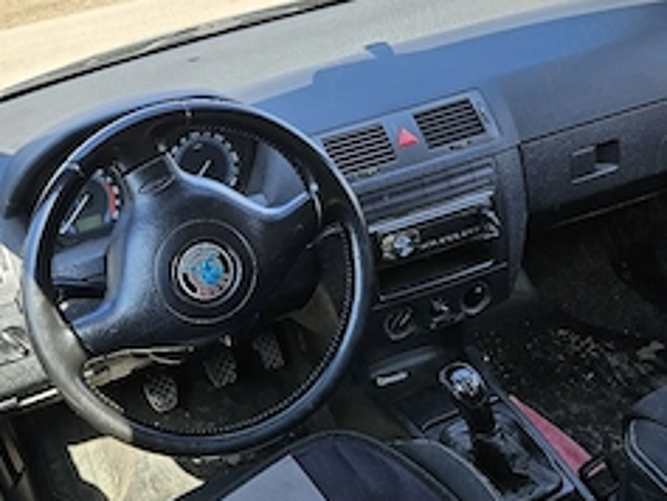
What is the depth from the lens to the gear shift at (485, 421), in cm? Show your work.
Edges: (447, 366), (517, 488)
True size parallel to the image plane ≈ 17.8 cm
Apparent size = √((517 − 447)² + (488 − 366)²) = 141 px
Focal length ≈ 750 px
Distance = focal length × true size ÷ apparent size = 750 × 17.8 ÷ 141 = 94.7 cm
